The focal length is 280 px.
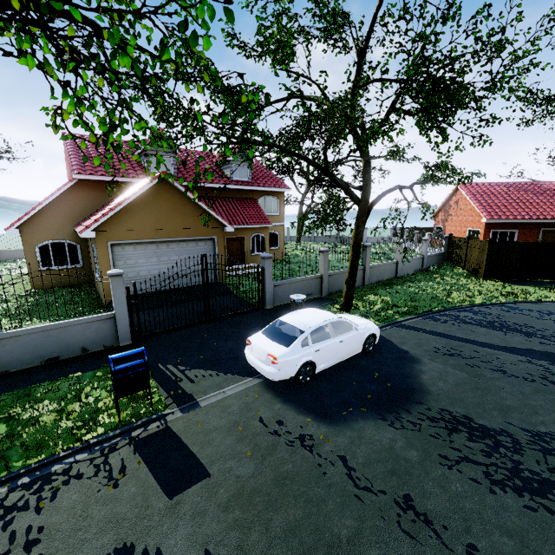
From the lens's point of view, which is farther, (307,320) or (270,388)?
(307,320)

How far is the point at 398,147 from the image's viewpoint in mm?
41375

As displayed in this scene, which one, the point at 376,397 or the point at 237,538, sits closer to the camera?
the point at 237,538

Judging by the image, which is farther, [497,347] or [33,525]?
[497,347]

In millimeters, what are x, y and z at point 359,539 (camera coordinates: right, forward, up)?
(1105, 3740, -3536)

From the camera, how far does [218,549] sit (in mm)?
3639

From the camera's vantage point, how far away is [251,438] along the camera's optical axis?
5.46 m

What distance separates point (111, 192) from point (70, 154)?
317cm

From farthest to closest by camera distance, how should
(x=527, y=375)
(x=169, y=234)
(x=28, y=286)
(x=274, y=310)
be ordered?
(x=28, y=286), (x=169, y=234), (x=274, y=310), (x=527, y=375)

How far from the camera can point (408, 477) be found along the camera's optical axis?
4625 millimetres

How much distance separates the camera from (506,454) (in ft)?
16.6

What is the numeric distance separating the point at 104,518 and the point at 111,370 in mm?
2527

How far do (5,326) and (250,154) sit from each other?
1198 cm

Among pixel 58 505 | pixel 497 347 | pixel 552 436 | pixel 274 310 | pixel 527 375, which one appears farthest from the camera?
pixel 274 310

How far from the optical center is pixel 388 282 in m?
17.6

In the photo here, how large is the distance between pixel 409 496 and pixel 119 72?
316 inches

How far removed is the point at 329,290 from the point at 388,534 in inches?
468

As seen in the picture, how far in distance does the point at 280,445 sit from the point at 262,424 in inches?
26.1

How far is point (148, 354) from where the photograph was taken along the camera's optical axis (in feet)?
28.1

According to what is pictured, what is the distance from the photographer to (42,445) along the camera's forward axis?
5160 mm

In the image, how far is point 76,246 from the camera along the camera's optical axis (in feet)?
53.8

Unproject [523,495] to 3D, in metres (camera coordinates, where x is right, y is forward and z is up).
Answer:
(3.83, 4.32, -3.40)

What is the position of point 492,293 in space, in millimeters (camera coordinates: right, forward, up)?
(11698, 15125, -874)
